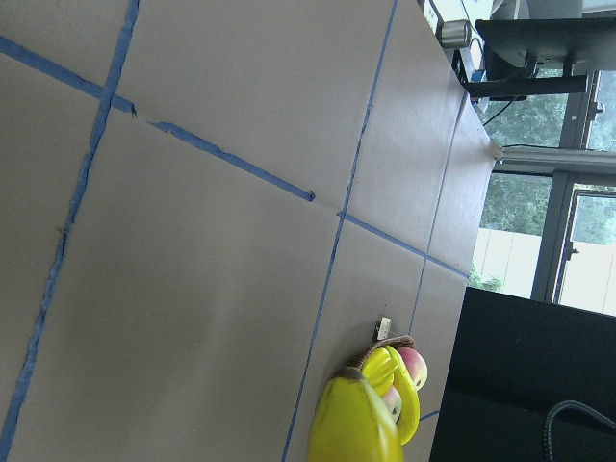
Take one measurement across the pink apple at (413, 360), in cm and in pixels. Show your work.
Actual size ≈ 7.5 cm
Opposite edges: (406, 346), (424, 383)
Size in the image = √((424 - 406)² + (383 - 346)²) = 41 px
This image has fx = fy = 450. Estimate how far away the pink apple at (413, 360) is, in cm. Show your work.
Depth = focal length · actual size / size in the image = 450 · 7.5 / 41 = 82.3 cm
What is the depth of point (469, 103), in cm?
110.1
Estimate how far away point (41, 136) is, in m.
0.314
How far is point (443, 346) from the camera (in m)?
1.233
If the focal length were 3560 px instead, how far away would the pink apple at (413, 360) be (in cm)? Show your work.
Depth = focal length · actual size / size in the image = 3560 · 7.5 / 41 = 651.2 cm
